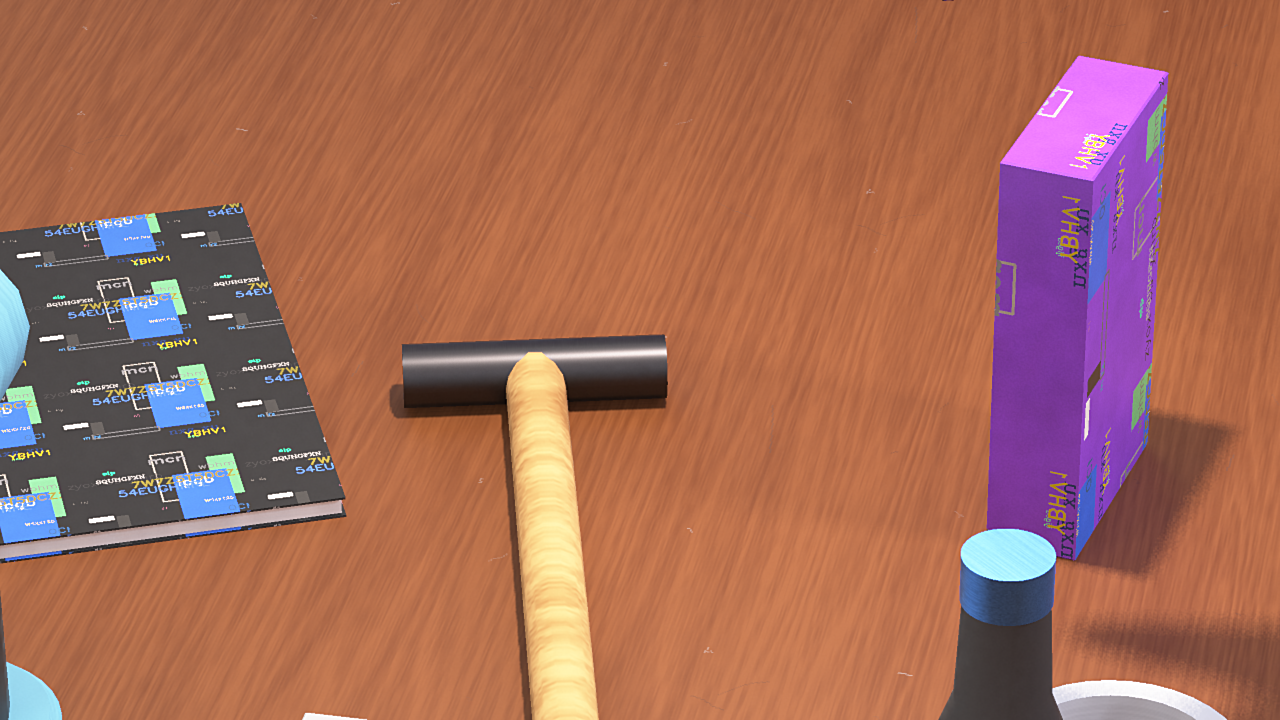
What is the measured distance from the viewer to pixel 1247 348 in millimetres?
2135

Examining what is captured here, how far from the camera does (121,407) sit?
6.826 ft

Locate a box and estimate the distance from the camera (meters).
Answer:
(1076, 301), 1.935 meters

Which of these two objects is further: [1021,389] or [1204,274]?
[1204,274]

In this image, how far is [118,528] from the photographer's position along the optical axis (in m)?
2.003

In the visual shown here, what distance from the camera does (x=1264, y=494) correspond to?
2.037m

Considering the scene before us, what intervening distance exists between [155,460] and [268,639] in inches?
5.02

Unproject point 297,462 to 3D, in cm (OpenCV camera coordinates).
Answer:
(-14.0, 4.2, 204.3)

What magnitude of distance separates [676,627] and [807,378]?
194 mm

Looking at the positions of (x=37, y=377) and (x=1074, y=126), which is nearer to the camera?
(x=1074, y=126)

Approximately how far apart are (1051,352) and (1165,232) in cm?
28.4

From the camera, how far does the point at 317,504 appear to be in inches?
79.60

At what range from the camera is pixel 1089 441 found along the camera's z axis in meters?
1.978

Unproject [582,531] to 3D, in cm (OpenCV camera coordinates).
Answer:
(-2.3, 6.9, 201.6)

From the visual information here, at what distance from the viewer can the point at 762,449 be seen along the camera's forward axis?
2068mm

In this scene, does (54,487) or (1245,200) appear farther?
(1245,200)

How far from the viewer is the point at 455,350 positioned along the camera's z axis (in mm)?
2086

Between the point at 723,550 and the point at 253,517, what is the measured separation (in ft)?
0.624
